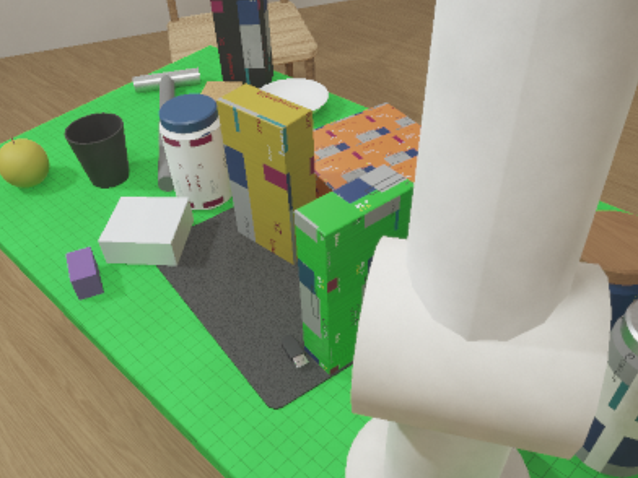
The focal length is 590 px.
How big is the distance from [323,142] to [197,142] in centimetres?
15.6

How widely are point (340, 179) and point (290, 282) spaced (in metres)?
0.132

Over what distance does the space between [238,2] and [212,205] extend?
13.06 inches

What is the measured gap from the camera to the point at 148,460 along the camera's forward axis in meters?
1.309

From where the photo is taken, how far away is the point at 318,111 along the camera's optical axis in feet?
3.058

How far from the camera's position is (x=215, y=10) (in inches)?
35.47

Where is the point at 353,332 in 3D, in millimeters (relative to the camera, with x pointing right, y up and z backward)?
(31, -86, -541)

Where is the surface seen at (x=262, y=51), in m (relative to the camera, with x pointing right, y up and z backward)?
(-0.089, 0.286, -0.937)

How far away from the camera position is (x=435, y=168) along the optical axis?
0.267 metres

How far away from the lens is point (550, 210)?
25.2 cm

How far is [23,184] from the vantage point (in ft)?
2.587

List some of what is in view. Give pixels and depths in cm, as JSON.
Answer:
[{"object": "block", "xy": [83, 273], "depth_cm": 63.3}, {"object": "box", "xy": [267, 165], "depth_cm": 60.3}]

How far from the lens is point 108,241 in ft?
2.167

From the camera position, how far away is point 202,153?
69.9 centimetres
